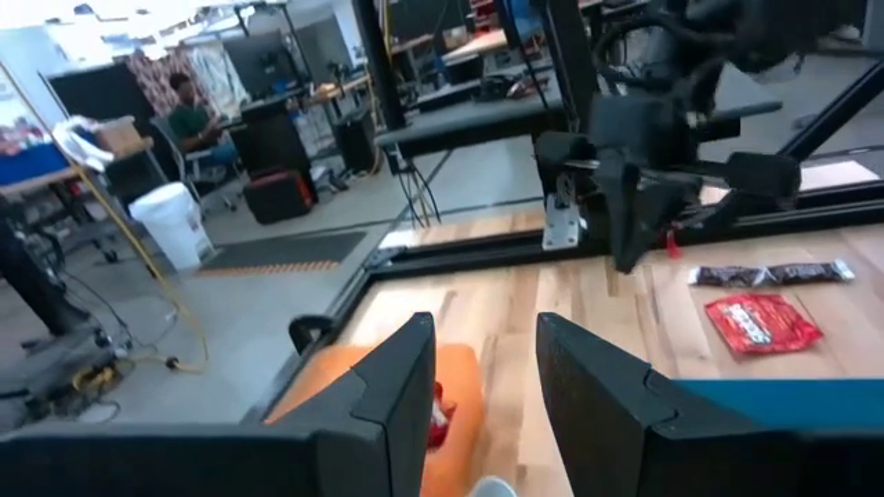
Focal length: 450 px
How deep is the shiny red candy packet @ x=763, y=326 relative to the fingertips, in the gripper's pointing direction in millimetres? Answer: 281 mm.
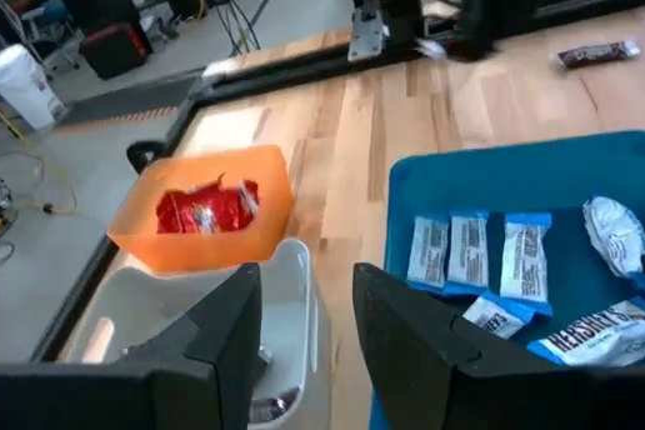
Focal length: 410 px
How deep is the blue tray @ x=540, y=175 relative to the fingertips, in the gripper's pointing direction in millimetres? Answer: 217 mm.
